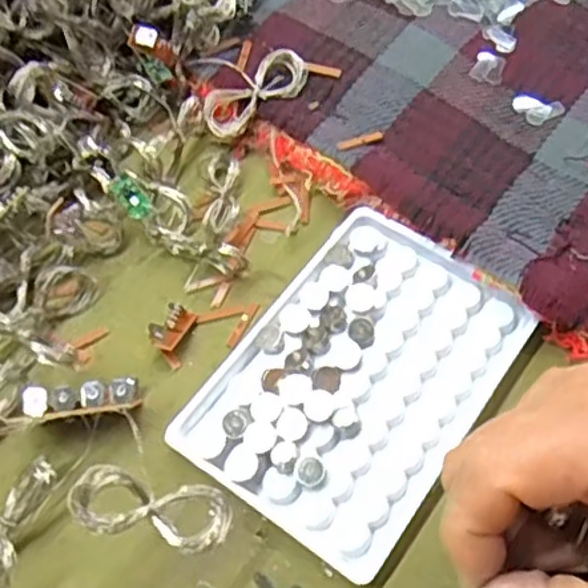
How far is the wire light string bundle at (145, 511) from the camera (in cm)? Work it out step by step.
Opposite edges: (69, 490), (230, 526)
True size ≈ 5.4 cm
Apparent size = √((230 − 69)² + (526 − 490)²) = 165 px
Focal length ≈ 760 px
Depth = focal length × true size / apparent size = 760 × 5.4 / 165 = 24.9 cm
